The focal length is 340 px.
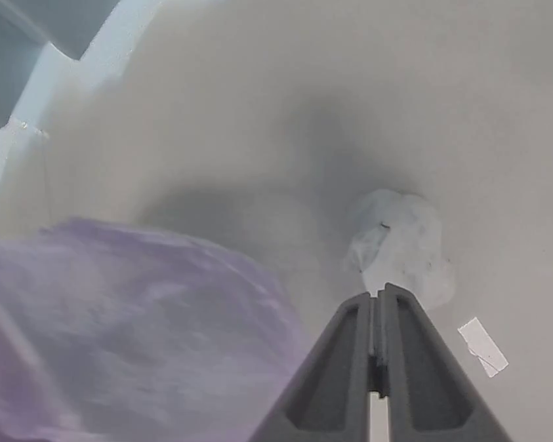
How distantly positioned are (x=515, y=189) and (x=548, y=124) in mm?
78

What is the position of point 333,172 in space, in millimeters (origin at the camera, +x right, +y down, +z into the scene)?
(55, -46, 331)

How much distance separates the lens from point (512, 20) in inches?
10.51

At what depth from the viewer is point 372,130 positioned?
32.0 cm

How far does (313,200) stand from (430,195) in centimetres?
11.2

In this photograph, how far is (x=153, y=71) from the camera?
44.3 centimetres

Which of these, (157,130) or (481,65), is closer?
(481,65)

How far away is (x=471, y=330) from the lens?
0.269 m

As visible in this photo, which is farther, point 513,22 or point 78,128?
point 78,128

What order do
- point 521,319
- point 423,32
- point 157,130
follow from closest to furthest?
point 521,319
point 423,32
point 157,130

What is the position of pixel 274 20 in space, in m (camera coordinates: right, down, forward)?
(-0.014, -0.244, 0.380)

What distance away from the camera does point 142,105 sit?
0.440 metres

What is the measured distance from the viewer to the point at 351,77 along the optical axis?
1.097ft

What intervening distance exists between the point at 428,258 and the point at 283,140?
0.625 ft

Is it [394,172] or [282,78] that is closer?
[394,172]

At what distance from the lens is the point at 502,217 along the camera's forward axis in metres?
0.265

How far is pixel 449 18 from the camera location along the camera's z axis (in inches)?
11.67

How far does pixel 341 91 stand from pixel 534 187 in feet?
0.724

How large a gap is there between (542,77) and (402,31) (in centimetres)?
16.5

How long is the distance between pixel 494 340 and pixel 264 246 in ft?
0.757

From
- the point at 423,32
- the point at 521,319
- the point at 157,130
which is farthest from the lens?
the point at 157,130

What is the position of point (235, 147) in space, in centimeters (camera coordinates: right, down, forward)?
(-4.6, -7.9, 37.6)

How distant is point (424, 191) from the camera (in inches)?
11.62
